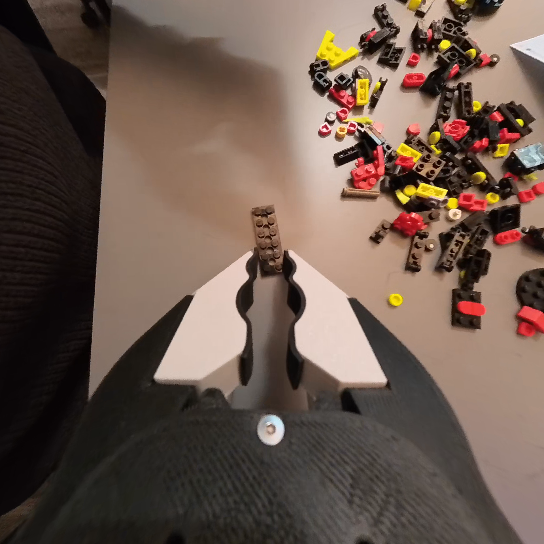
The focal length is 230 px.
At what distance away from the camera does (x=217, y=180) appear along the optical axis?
16.6cm

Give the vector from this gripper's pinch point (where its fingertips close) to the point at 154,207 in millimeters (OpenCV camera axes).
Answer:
(-84, -31, 10)

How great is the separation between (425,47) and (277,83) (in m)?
0.118

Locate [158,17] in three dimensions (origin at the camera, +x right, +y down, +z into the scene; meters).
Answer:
(-0.094, -0.211, 0.189)

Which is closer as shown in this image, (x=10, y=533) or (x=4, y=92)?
(x=4, y=92)

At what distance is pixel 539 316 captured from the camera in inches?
5.54

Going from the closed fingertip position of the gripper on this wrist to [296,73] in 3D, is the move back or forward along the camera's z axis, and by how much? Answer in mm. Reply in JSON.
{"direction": "forward", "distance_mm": 27}

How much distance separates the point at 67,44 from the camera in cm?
102.3

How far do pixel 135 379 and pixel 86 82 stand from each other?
25.7 centimetres

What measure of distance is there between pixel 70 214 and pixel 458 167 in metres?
0.265

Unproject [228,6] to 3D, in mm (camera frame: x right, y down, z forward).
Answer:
(-36, -222, 190)

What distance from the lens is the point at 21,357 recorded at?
0.120m

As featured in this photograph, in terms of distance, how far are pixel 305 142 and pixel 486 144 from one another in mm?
125

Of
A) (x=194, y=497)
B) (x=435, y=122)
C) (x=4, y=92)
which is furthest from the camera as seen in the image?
(x=435, y=122)

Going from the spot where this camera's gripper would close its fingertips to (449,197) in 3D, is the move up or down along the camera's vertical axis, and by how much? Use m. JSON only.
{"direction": "up", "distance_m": 0.038}

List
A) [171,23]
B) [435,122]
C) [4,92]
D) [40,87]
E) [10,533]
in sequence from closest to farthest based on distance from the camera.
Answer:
[4,92] → [40,87] → [435,122] → [171,23] → [10,533]

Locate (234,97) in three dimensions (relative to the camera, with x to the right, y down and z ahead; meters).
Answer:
(-0.029, -0.135, 0.177)

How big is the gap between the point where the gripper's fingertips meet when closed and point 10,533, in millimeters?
739

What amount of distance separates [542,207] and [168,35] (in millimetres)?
312

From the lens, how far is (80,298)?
0.149 m

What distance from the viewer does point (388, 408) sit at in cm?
5.7

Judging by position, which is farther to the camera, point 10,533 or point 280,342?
point 10,533

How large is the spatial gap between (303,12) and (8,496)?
417mm

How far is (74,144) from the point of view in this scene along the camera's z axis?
0.156 metres

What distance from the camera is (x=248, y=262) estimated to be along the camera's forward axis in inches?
4.59

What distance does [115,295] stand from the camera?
0.152 meters
